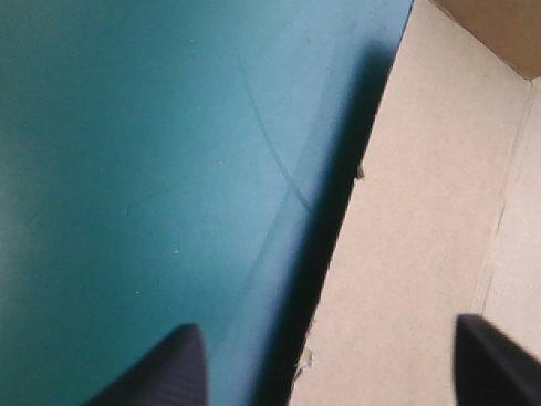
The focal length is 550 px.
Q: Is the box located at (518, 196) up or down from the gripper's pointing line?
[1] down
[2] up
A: 1
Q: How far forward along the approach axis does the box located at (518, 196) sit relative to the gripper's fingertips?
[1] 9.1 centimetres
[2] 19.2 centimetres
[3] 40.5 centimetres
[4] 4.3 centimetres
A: 2
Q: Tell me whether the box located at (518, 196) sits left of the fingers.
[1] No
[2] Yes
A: 1
